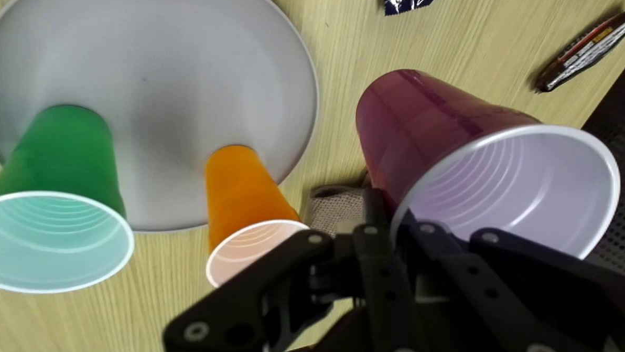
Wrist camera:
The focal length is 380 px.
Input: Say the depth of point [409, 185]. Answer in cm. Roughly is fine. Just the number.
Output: 14
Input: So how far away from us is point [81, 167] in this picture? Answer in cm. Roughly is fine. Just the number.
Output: 24
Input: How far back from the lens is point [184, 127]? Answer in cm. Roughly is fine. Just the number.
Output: 35
